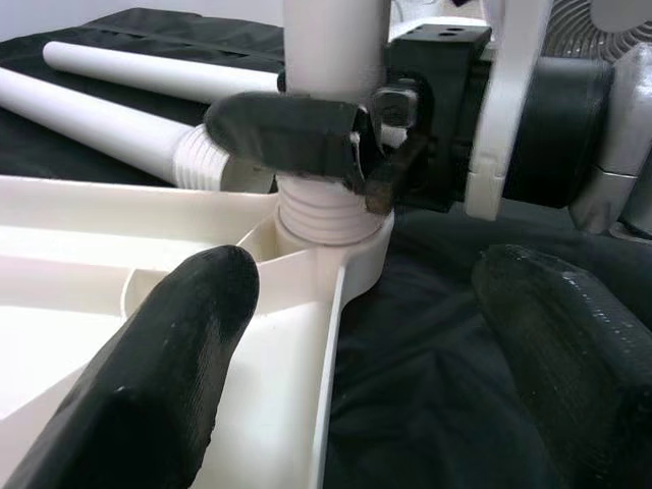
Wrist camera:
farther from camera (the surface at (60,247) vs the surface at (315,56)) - the surface at (60,247)
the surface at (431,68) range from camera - 12 cm
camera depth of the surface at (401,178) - 12 cm
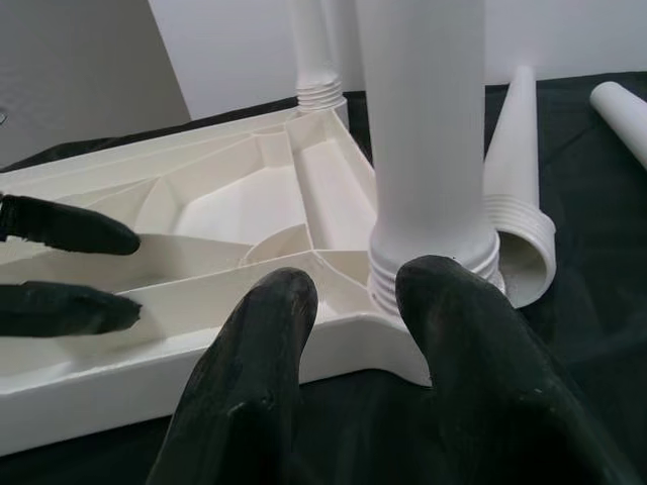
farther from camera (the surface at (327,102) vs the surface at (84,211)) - the surface at (327,102)
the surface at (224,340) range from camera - 7 cm
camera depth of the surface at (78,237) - 23 cm
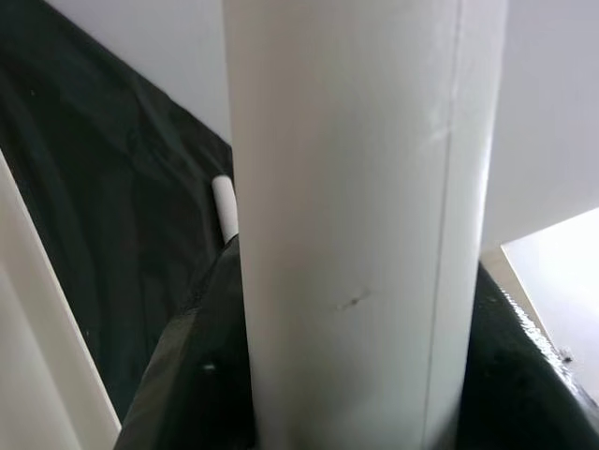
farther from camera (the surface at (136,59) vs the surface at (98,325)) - the surface at (136,59)
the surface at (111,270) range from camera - 36 cm
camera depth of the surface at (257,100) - 6 cm
